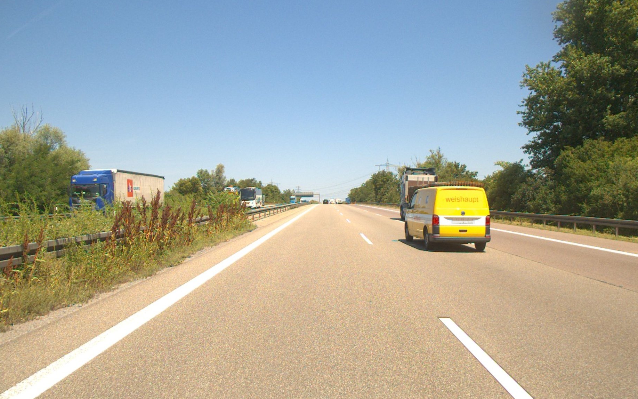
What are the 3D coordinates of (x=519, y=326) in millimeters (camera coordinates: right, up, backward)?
(2467, -1490, -6877)

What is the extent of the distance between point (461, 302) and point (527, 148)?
42.8m

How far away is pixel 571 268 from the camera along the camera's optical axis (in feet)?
42.4

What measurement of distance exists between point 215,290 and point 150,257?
165 inches

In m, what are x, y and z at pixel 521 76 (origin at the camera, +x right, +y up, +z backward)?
(16.42, 9.50, -45.30)

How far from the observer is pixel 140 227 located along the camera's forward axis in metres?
12.7

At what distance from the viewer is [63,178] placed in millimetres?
54606

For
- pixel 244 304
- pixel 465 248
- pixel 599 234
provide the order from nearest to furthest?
pixel 244 304 → pixel 465 248 → pixel 599 234

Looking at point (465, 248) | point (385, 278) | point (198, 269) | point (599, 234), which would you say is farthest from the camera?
point (599, 234)

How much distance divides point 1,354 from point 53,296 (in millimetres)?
2771

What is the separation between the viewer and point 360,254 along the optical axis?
15.4 m

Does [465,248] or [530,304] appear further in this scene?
[465,248]

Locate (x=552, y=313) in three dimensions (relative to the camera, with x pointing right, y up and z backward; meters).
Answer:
(3.21, -1.50, -7.69)

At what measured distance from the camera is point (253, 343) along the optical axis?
592 centimetres

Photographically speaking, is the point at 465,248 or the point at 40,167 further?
the point at 40,167

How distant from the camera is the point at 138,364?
201 inches

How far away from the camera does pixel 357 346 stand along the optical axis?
588 cm

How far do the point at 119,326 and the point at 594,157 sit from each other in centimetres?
3392

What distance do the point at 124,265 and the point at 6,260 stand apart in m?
2.69

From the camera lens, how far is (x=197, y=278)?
10687mm

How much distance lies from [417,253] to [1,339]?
37.8 feet

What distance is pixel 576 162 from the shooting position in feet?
112

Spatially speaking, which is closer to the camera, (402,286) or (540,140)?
(402,286)
